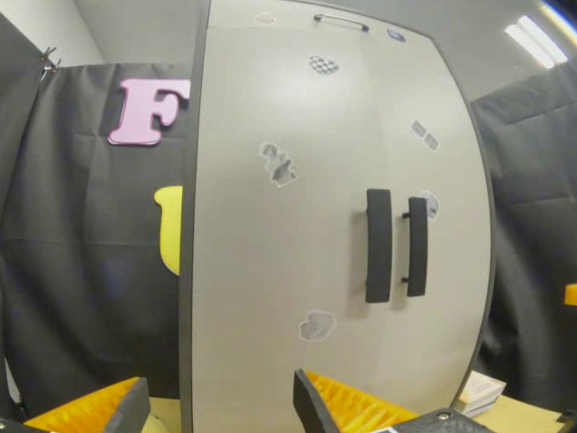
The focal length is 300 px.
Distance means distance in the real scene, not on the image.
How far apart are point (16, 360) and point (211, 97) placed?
0.816m

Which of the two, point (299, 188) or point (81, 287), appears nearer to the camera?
point (299, 188)

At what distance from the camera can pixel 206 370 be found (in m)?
0.197

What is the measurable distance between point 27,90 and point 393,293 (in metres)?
1.010

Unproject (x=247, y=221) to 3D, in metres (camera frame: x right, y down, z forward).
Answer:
(-0.032, 0.004, 0.225)

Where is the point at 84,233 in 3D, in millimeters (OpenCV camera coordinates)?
(-432, 37, 507)

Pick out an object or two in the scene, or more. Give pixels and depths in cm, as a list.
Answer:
- tall grey two-door cabinet (338, 237): 24.4 cm

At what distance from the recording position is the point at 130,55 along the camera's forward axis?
7.011 ft

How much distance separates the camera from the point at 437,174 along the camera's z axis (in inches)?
11.64

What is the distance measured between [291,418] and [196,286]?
173 mm

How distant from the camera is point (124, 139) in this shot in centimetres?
58.5

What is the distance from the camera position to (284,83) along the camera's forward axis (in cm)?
26.0

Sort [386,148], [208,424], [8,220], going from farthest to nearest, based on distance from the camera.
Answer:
[8,220] > [386,148] > [208,424]

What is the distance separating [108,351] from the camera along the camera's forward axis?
48.4 centimetres

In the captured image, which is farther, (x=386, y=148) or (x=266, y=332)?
(x=386, y=148)

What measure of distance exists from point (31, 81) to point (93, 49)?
2.044 meters

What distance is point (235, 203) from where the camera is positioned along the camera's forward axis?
226 mm

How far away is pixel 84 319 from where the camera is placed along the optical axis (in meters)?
0.471
